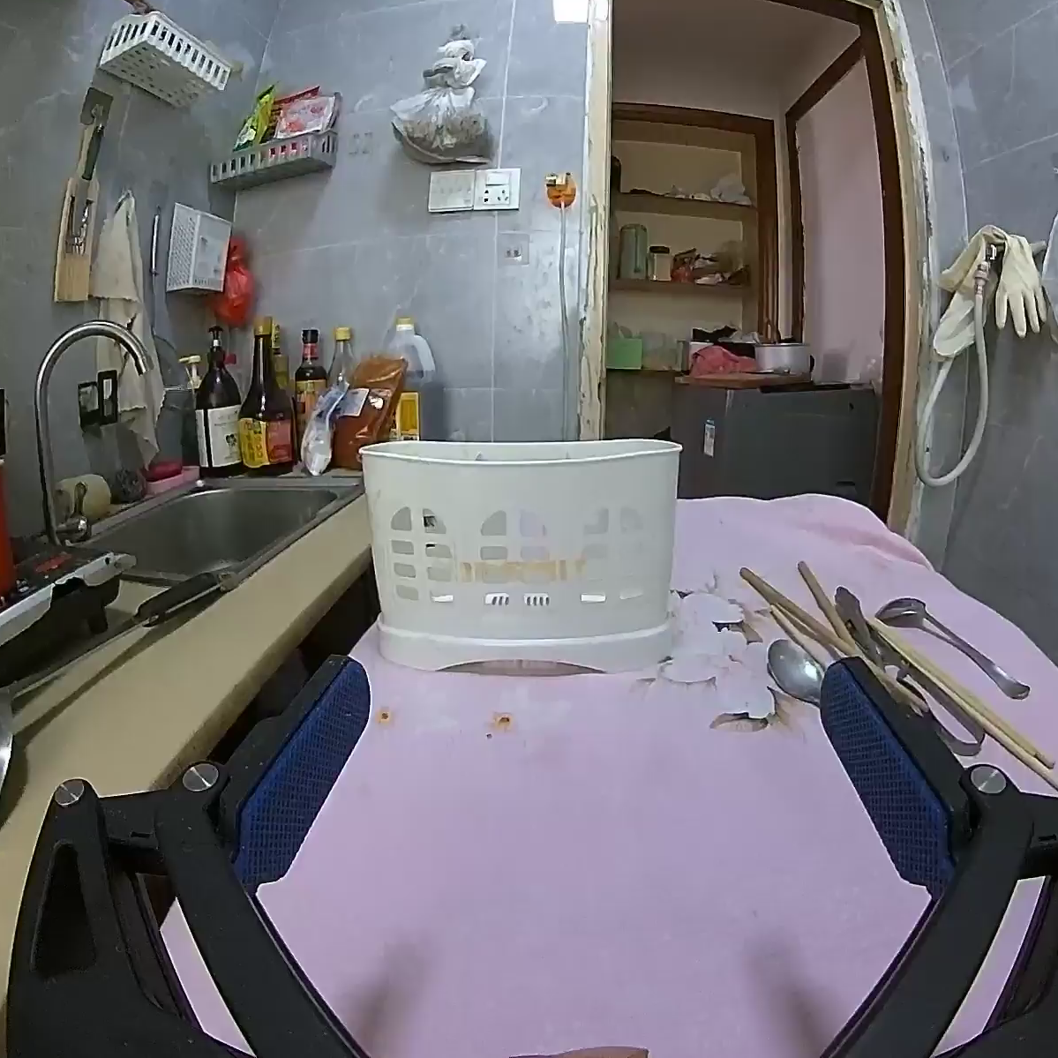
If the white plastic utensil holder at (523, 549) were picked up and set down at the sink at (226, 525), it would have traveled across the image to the left.
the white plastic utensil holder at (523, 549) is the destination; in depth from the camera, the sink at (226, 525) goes closer
